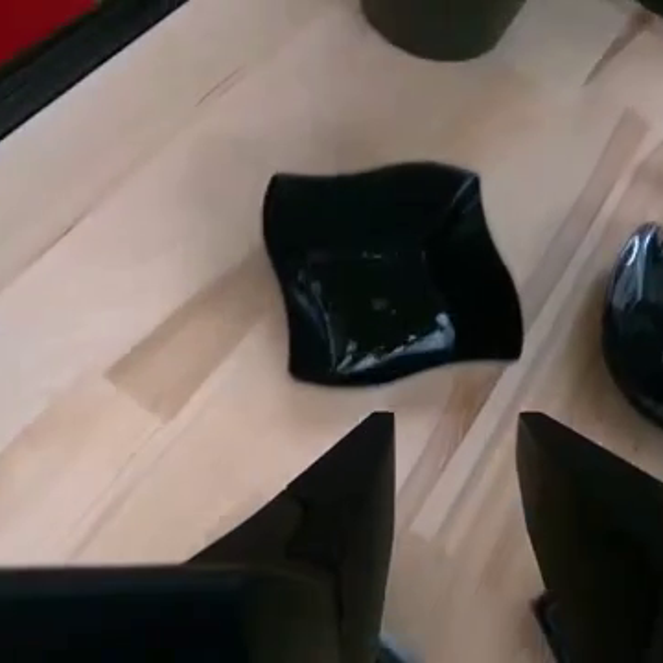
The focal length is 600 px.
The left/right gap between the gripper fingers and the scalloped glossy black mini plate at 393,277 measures 16 millimetres to the left.
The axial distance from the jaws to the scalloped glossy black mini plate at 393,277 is 124 millimetres.
